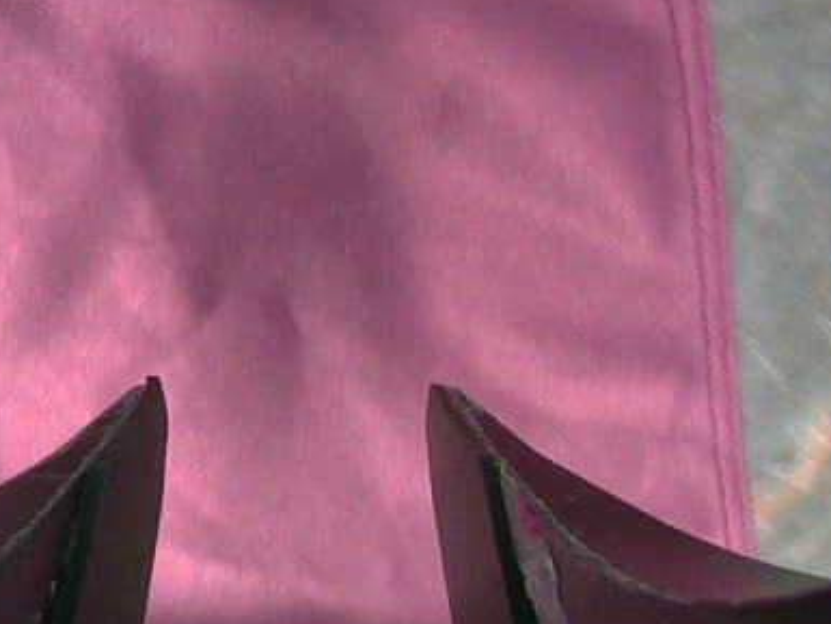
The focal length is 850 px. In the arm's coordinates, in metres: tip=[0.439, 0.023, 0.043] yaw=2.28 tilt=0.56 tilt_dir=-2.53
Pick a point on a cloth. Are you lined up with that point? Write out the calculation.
Cloth: pixel (298, 109)
Going straight down, the gripper lands at: (287, 346)
Offset right in the picture ≈ 0.003 m
Offset up in the picture ≈ 0.049 m
Picture right, in the arm's axes = (cos(yaw), sin(yaw)) = (cos(2.28), sin(2.28)) = (-0.651, 0.759)
Picture up, in the arm's axes = (-sin(yaw), cos(yaw)) = (-0.759, -0.651)
Move = offset right × picture right + offset up × picture up = 0.003 × (-0.651, 0.759) + 0.049 × (-0.759, -0.651) = (-0.039, -0.030) m
Target = tip + move = (0.439, 0.023) + (-0.039, -0.030) = (0.400, -0.007) m
Distance to move = √((-0.039)² + (-0.030)²) = 0.049 m
Lined up (within 0.02 m)? 0.049 ≥ 0.02, so no
